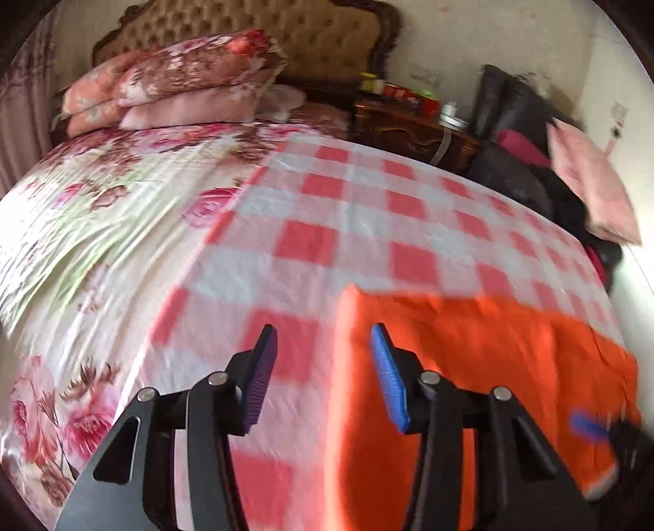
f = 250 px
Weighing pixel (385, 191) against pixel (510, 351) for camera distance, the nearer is pixel (510, 351).
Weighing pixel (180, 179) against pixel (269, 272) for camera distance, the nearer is pixel (269, 272).
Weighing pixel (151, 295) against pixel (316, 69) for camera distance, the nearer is pixel (151, 295).
